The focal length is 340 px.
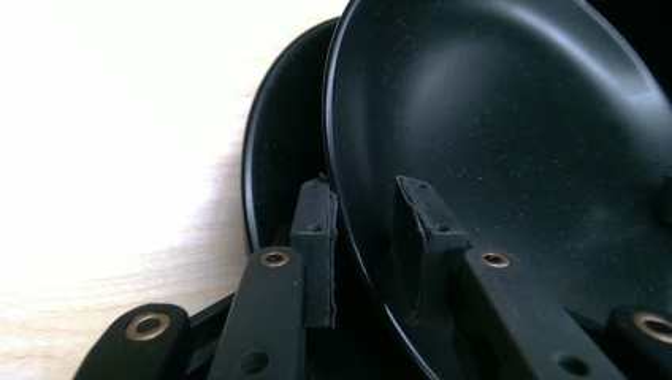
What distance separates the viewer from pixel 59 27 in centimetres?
13.7

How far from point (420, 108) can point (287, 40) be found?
0.089m

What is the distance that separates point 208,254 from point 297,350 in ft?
0.284

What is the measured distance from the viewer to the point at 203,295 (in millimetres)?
118

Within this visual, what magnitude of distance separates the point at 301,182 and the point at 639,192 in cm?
18.2

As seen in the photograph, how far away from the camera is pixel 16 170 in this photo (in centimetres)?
11.1

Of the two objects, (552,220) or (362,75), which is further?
(552,220)

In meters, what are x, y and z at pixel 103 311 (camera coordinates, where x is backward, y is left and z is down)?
(-0.105, 0.071, 0.038)

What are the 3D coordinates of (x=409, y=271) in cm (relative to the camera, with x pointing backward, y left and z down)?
(-8.3, -1.8, 2.0)

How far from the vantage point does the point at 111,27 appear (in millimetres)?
147

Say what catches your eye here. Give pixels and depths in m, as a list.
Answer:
- top plate (509, 133): 0.169 m

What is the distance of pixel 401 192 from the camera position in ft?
0.311

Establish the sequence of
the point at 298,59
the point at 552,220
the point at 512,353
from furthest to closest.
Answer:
1. the point at 552,220
2. the point at 298,59
3. the point at 512,353

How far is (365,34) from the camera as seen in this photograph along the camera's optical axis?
0.132 m

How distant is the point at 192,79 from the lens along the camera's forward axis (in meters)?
0.153

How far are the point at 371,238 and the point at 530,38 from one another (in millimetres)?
156

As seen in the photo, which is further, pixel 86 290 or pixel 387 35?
pixel 387 35

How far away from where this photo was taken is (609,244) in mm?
164
